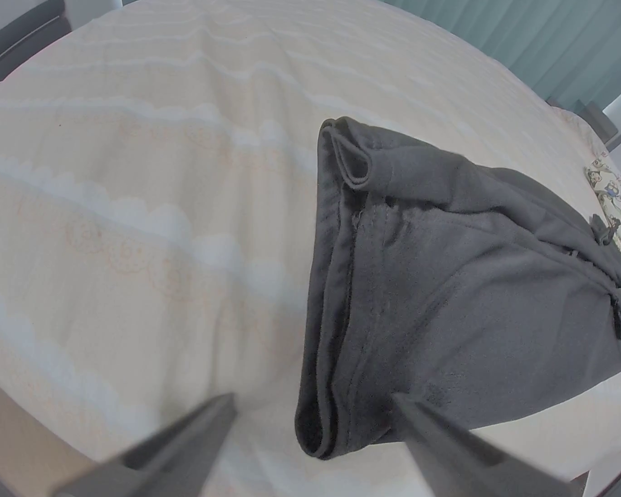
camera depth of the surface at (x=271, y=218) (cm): 11
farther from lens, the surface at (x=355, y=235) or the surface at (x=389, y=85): surface at (x=389, y=85)
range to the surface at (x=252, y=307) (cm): 9
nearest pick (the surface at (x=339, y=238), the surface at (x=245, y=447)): surface at (x=245, y=447)
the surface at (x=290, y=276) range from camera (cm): 10
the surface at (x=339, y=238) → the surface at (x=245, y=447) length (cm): 10
